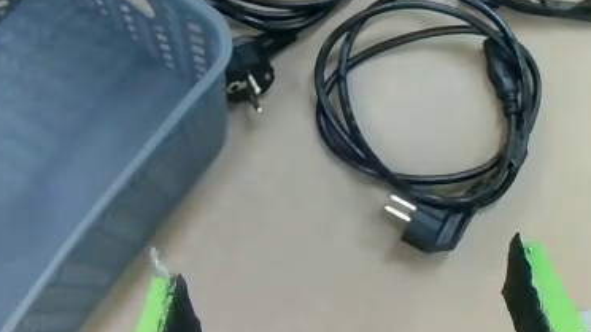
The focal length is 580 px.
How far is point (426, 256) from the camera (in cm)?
37.1
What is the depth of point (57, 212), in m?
0.342
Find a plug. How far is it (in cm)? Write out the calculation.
Location: (434, 231)
Endpoints: (420, 250), (429, 206)
Apparent size = sqrt((429 - 420)^2 + (250 - 206)^2) = 45 px
Real size ≈ 2.8 cm
Distance from the camera = focal length * real size / apparent size = 580 * 2.8 / 45 = 36.1 cm
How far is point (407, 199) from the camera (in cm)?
37.1
